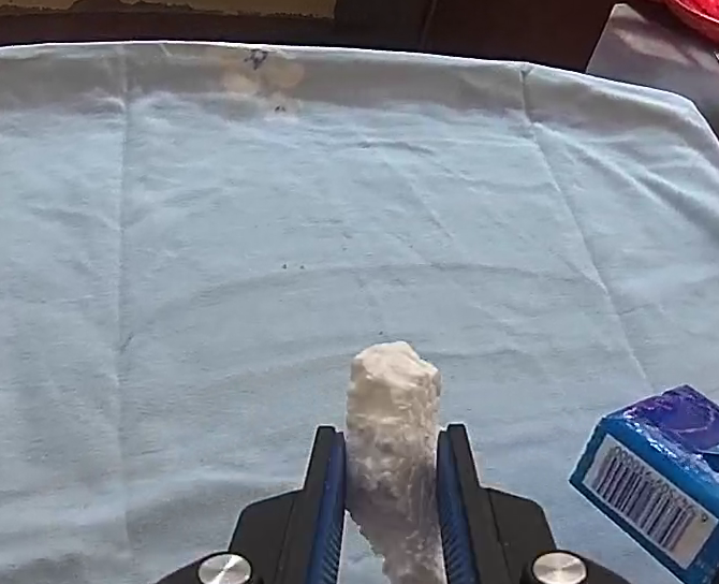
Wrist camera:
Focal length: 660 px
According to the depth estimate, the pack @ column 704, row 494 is 13 cm from the camera.
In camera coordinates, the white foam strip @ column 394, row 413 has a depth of 12 cm.
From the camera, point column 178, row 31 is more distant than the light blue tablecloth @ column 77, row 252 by 98 cm.
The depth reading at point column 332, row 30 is 129 cm.
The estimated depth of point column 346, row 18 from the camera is 112 cm.
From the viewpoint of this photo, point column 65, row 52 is 29 cm away.
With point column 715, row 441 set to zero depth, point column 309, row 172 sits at 14 cm.
